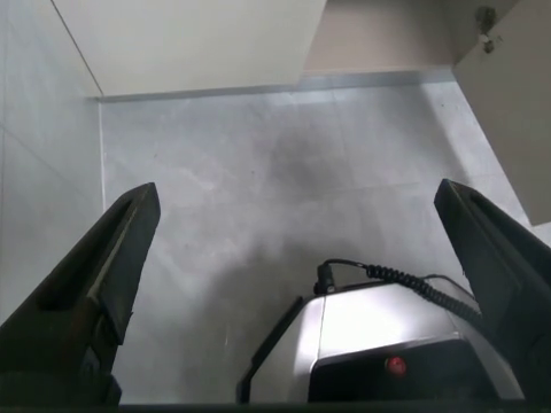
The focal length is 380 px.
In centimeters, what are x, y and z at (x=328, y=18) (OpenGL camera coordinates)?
(11.8, 41.8, -84.1)

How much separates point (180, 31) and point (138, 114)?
0.300m

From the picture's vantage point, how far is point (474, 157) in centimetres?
97.7

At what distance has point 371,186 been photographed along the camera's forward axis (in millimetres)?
901

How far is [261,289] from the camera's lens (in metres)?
0.783

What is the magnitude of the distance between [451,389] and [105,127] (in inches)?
31.83

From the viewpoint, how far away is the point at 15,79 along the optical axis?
46.7 centimetres

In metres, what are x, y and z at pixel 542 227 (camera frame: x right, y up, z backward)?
(0.680, -0.054, -0.959)

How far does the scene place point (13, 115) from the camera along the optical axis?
1.487ft

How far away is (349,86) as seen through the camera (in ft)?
3.137

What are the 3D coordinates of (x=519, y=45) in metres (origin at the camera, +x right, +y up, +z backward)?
(0.465, 0.308, -0.720)

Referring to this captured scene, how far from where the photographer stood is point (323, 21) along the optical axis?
2.748ft

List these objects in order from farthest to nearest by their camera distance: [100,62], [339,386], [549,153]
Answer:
[549,153] > [100,62] > [339,386]

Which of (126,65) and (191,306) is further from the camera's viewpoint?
(191,306)

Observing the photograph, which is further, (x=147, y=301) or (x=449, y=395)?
(x=147, y=301)

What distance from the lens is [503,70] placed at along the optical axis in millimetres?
765

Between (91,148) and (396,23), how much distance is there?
719 mm

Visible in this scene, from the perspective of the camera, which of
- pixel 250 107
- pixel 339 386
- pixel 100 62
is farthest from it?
pixel 250 107

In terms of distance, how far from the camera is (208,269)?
2.546 ft

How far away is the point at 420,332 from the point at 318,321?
0.156 m

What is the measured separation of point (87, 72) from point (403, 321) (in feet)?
2.183

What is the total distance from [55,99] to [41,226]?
0.219 m

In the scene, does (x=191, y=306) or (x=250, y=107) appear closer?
(x=191, y=306)
